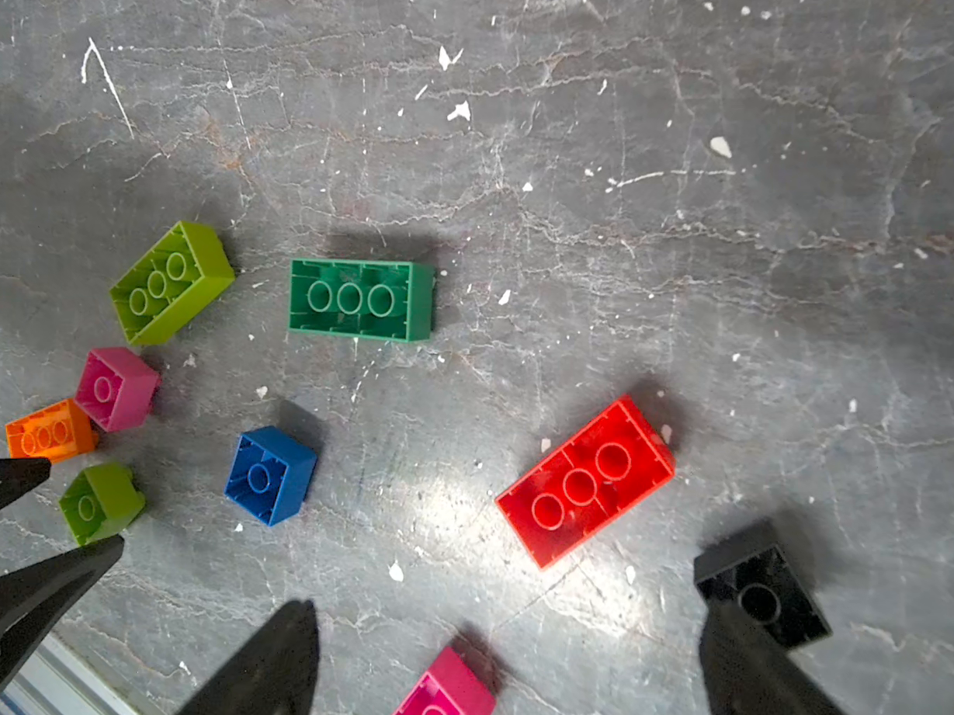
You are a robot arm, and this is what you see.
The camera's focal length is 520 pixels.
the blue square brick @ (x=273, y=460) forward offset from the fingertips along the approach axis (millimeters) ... 139
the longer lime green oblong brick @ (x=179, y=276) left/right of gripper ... left
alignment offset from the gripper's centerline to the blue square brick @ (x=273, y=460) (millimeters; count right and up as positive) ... -121, -81
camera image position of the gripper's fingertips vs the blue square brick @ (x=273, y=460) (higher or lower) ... lower
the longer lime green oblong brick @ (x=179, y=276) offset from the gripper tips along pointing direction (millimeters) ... 186
